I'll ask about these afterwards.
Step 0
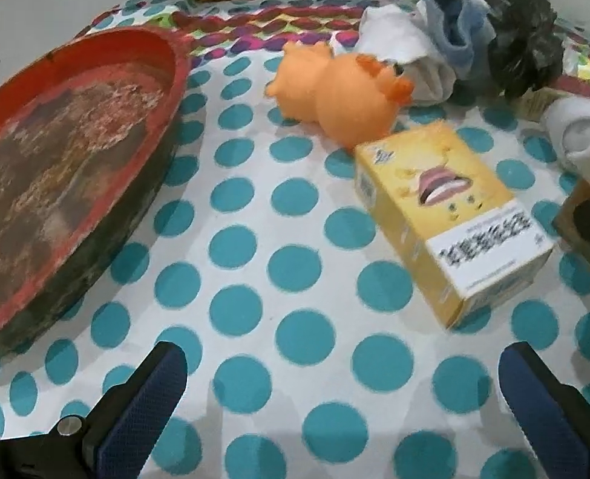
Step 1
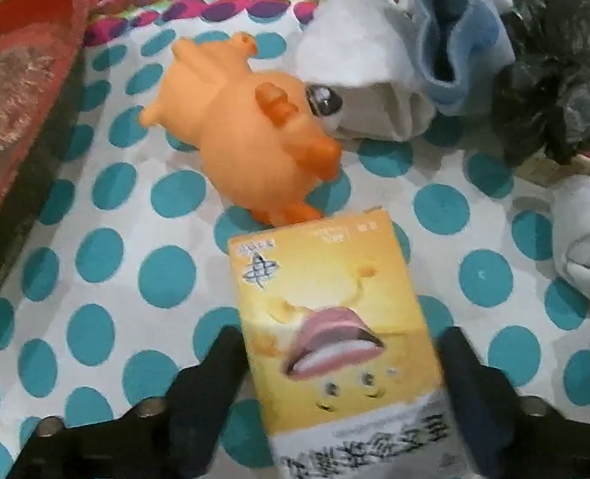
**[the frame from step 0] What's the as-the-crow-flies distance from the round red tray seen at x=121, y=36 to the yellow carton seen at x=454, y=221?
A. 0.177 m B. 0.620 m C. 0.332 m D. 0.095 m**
C

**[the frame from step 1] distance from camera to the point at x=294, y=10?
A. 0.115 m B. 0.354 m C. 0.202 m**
C

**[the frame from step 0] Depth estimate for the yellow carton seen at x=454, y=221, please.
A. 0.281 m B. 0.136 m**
B

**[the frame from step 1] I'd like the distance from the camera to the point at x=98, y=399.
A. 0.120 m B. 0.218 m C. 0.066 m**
A

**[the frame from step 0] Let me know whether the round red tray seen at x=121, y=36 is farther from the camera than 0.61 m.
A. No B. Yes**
A

